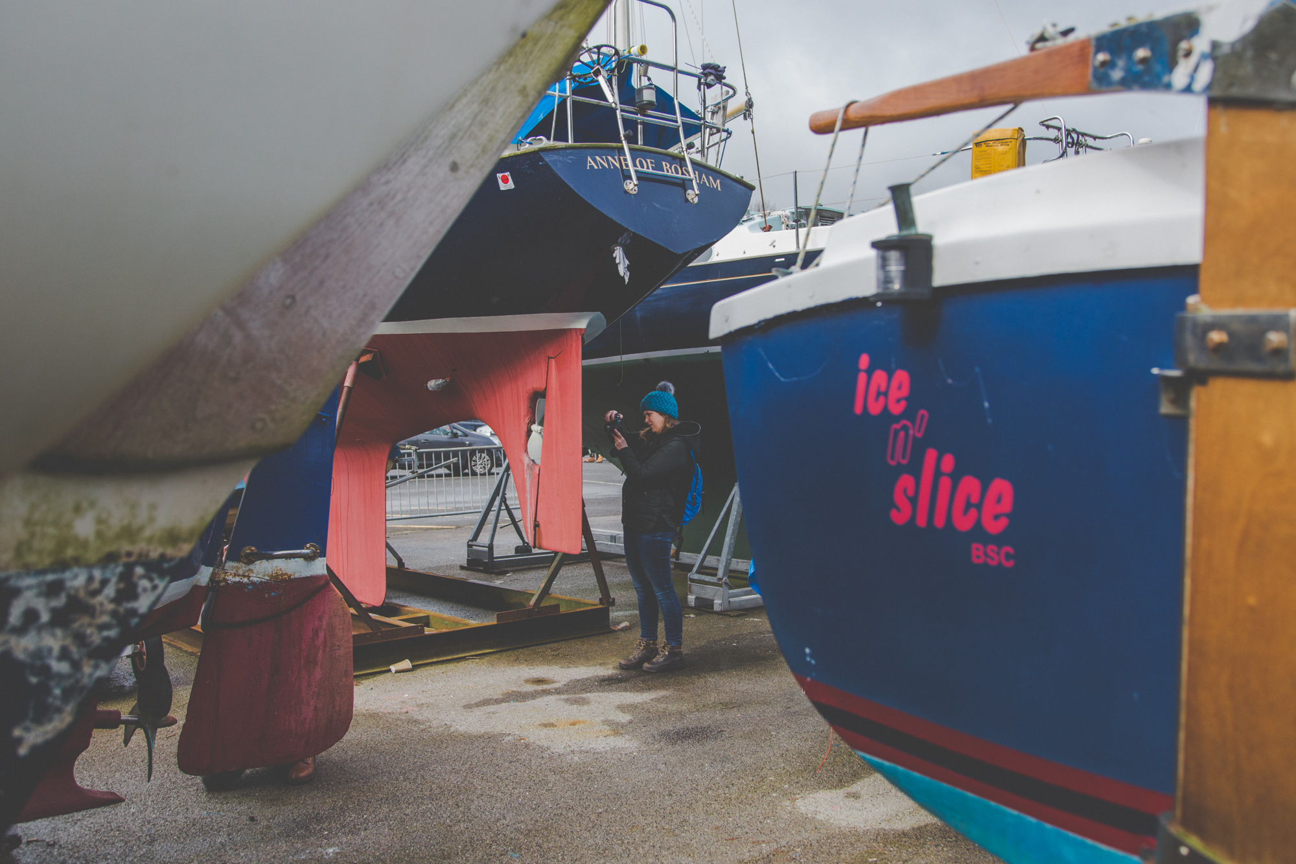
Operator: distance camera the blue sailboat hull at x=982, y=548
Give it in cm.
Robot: 232.7 cm
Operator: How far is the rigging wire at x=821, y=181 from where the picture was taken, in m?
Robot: 2.666 m
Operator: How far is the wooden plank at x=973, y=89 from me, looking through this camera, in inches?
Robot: 91.2 in
